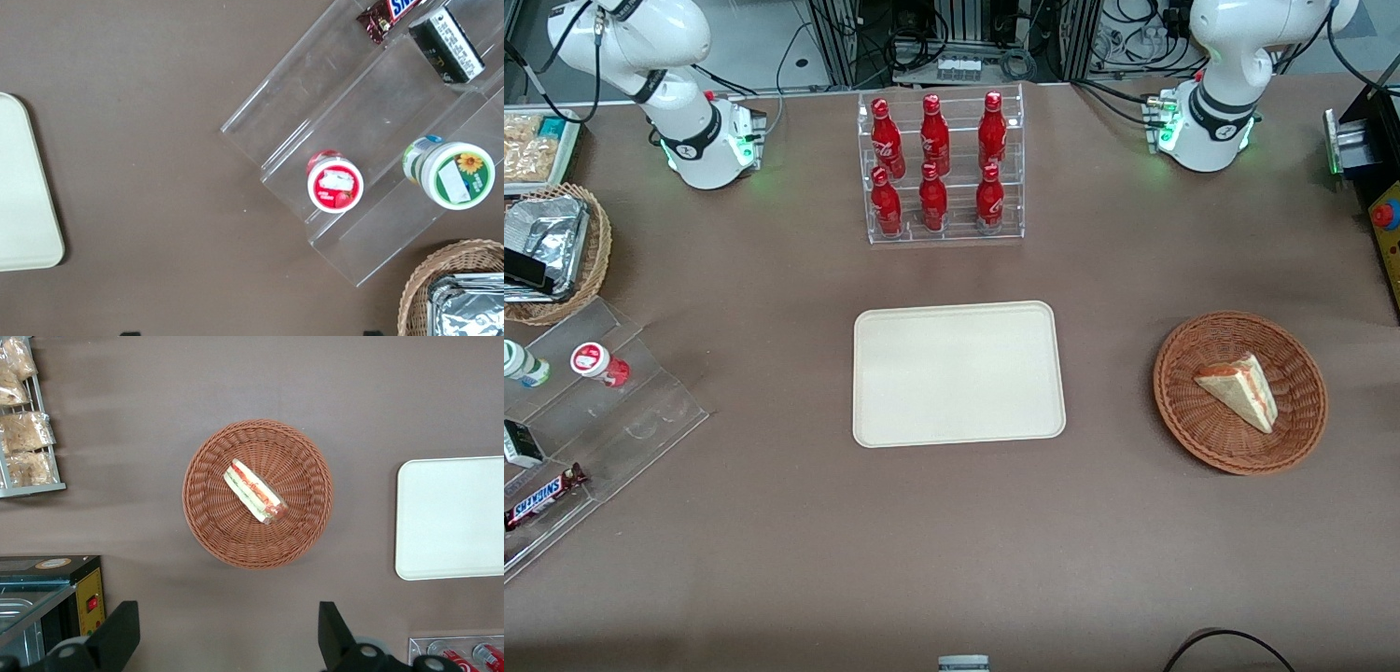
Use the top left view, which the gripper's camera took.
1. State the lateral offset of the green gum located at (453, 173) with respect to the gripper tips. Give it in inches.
About 6 in to the right.
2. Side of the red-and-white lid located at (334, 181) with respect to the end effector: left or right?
That's right.
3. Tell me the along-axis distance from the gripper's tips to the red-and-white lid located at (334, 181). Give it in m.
Still 0.22 m.
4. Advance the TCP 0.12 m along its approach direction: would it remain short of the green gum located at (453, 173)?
yes
